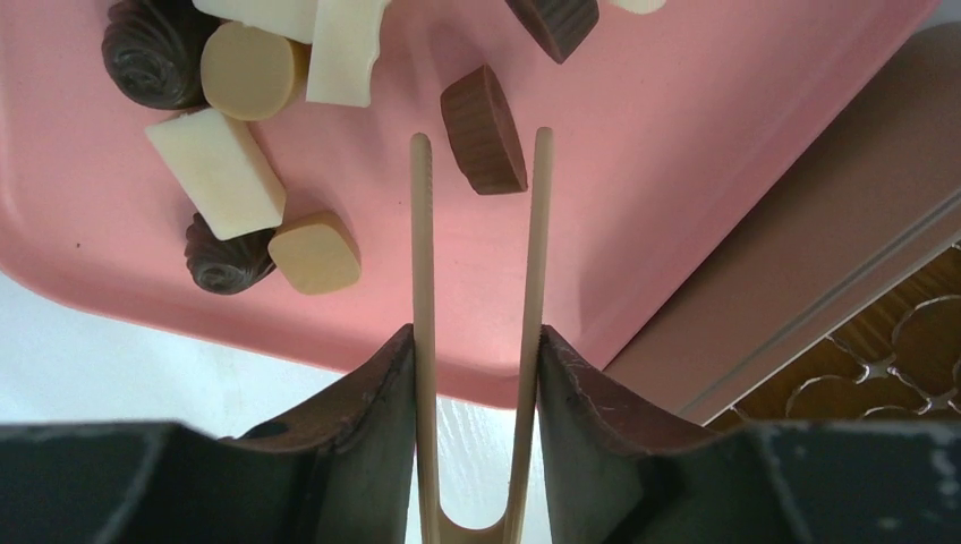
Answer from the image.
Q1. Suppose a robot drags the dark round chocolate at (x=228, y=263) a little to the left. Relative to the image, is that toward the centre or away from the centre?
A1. away from the centre

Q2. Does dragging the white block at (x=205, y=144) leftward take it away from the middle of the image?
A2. yes

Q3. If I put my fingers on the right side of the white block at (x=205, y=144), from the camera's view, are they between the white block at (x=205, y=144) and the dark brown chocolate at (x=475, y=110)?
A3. yes

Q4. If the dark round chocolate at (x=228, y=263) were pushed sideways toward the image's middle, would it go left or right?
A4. right

